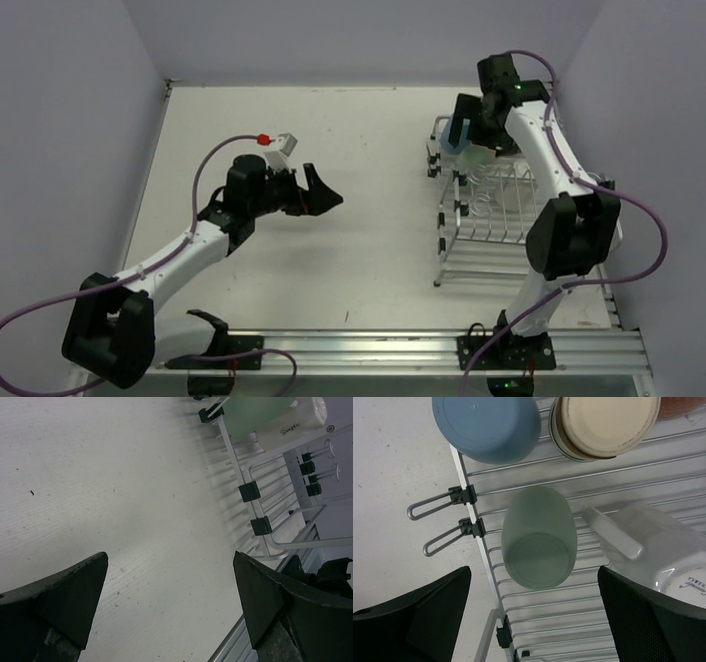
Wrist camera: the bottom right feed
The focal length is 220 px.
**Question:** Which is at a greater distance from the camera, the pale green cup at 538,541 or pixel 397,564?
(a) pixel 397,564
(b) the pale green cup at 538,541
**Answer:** (a)

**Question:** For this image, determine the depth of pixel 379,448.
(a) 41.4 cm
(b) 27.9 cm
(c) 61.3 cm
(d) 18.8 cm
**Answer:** (b)

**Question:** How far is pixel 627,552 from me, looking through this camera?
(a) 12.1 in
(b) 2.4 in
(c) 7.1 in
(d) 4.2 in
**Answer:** (c)

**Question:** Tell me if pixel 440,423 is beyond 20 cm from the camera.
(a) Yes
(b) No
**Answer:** (b)

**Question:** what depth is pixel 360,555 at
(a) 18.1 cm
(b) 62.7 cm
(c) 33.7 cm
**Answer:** (c)

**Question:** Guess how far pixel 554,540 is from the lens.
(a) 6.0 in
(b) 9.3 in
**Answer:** (a)

